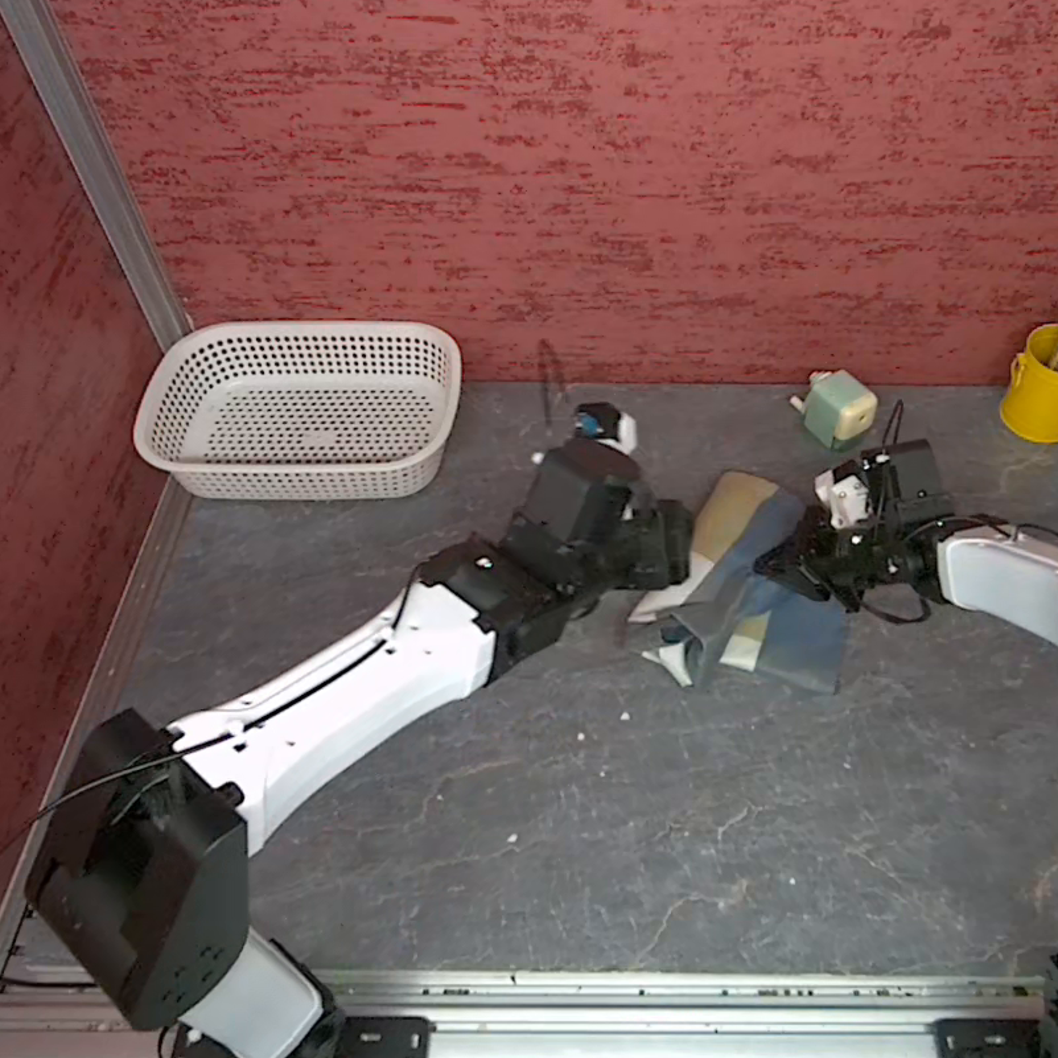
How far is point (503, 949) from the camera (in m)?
0.814
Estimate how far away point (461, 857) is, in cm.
86.3
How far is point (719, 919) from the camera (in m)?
0.832
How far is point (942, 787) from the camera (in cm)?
91.1
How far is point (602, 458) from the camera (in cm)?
65.1
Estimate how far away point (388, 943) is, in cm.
81.7
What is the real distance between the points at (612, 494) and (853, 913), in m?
0.472
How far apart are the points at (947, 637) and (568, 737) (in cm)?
41.5
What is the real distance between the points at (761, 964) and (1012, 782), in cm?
30.0
